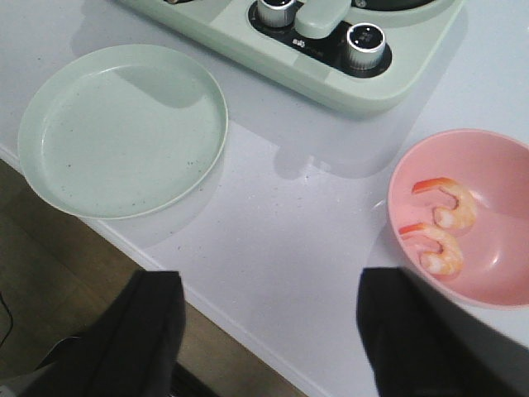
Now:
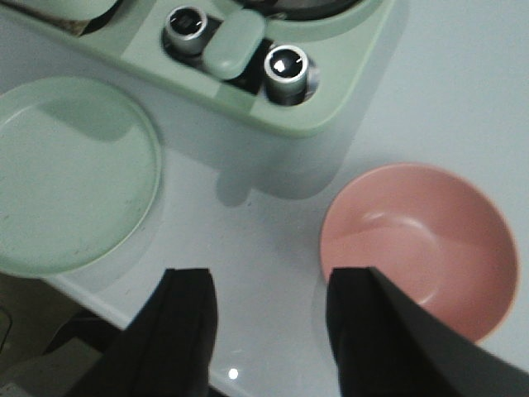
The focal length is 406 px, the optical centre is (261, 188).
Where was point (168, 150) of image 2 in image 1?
[233, 124]
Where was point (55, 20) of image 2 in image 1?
out of view
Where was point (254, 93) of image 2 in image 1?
[330, 65]
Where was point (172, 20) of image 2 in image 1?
out of view
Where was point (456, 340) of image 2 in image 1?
on the gripper
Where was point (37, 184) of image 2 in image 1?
[103, 139]
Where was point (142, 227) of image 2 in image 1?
[200, 188]
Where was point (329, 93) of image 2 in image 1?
[402, 71]
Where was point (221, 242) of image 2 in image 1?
[278, 211]
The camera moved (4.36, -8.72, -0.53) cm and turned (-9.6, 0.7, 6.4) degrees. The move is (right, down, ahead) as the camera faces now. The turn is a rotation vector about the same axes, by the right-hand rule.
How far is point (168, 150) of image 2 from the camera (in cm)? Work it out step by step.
Match in image 1: (233, 124)
Lens distortion: small
With the camera's turn undone = (233, 124) rotated by (9.6, -0.7, -6.4) degrees = (216, 56)
Parallax in y = 56 − 150 = -94 px
Pixels from centre = 56 − 188 = -132 px
Depth = (focal length × move down − pixels from centre × move ahead) ÷ parallax = (406 × (-8.72) − (-132) × (-0.53)) ÷ (-94) = (-3540.32 − 69.96) ÷ (-94) = -3610.28 ÷ (-94) = 38.4 cm
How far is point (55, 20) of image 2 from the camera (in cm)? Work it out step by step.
Match in image 1: out of view, so can't triangulate
Depth ≈ 34.4 cm
